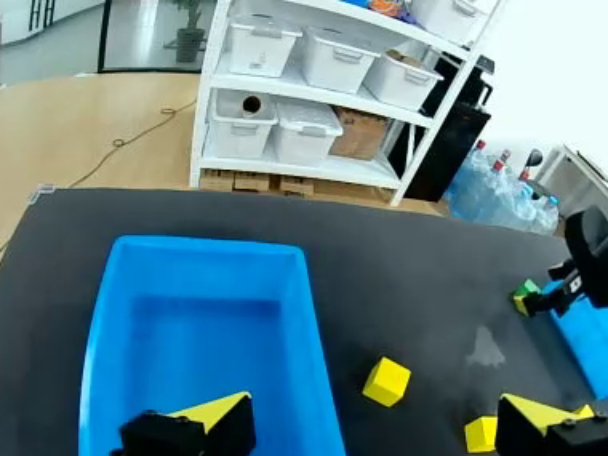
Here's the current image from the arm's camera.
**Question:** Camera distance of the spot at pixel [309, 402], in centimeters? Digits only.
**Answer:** 22.3

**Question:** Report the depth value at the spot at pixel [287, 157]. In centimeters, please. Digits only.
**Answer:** 159.7

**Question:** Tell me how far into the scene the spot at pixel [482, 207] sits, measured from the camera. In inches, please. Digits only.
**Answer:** 68.2

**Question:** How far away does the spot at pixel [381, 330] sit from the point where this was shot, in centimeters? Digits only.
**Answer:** 33.9

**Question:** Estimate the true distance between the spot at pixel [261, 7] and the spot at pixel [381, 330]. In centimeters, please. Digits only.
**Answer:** 173.6

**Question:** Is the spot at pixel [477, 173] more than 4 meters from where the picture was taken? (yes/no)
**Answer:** no

